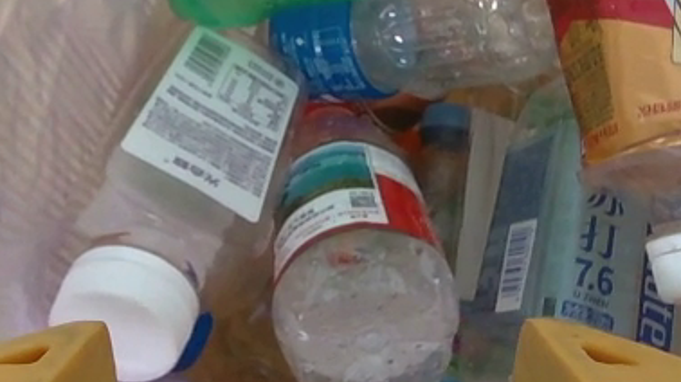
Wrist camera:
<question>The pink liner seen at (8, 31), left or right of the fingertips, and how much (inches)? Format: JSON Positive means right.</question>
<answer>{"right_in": -3.7}</answer>
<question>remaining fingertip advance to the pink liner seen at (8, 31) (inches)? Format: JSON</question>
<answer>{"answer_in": 5.1}</answer>
